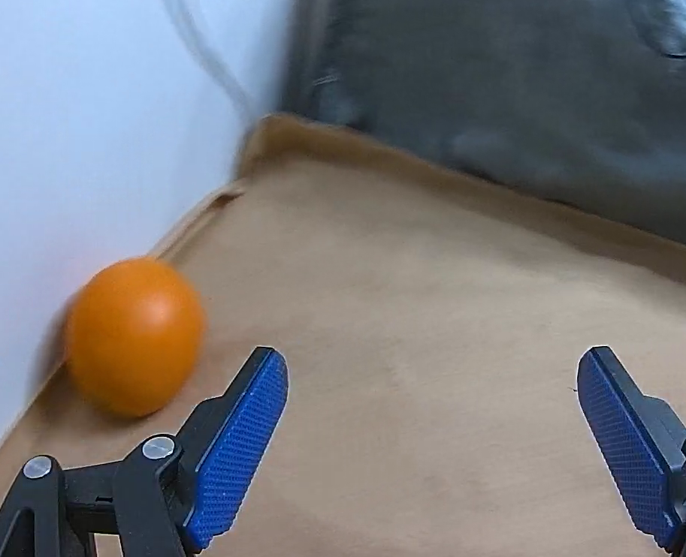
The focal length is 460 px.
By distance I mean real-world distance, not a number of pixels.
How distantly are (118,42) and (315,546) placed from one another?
22.5cm

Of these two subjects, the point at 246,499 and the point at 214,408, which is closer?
the point at 214,408

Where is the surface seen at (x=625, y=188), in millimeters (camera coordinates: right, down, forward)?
(205, -63, 288)

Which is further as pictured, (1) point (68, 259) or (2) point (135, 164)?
(2) point (135, 164)

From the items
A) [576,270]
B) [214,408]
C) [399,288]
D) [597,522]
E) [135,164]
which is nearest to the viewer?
[214,408]

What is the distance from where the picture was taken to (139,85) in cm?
19.4

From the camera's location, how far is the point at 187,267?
267 mm

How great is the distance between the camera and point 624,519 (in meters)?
0.173

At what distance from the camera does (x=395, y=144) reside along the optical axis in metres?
0.349

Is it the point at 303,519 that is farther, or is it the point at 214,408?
the point at 303,519

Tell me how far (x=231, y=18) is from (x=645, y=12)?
270mm

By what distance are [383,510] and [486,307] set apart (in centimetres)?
14.2

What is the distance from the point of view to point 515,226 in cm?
32.4

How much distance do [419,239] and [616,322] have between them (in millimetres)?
146

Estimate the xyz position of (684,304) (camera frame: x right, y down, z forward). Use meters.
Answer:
(0.258, 0.027, 0.283)

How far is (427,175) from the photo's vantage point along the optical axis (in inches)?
13.33

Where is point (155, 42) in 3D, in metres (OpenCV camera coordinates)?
(-0.096, -0.108, 0.189)

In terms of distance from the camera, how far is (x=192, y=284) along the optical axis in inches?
10.20

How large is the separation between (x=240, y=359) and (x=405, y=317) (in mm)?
95

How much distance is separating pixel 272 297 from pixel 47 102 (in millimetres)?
159

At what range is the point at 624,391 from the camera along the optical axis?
84 millimetres

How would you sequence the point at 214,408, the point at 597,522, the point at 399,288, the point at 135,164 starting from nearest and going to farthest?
the point at 214,408 → the point at 597,522 → the point at 135,164 → the point at 399,288

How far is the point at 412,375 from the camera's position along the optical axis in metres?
0.234
